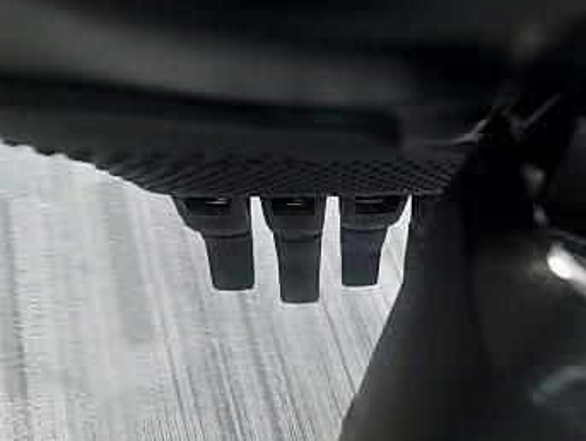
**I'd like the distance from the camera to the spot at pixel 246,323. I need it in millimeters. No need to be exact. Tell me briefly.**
Depth: 575 millimeters.

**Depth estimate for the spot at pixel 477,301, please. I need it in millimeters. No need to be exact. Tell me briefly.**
Roughly 58 millimeters.

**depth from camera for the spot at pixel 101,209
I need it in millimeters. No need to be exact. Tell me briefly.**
619 millimeters.

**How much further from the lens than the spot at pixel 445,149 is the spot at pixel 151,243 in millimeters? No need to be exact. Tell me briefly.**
About 536 millimeters further away.

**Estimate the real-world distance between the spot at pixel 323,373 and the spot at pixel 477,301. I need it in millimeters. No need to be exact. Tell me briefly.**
About 526 millimeters apart.

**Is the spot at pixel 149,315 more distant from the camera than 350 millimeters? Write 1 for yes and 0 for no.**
1

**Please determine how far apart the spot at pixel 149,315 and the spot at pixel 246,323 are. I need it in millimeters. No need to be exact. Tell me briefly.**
Somewhere around 105 millimeters.

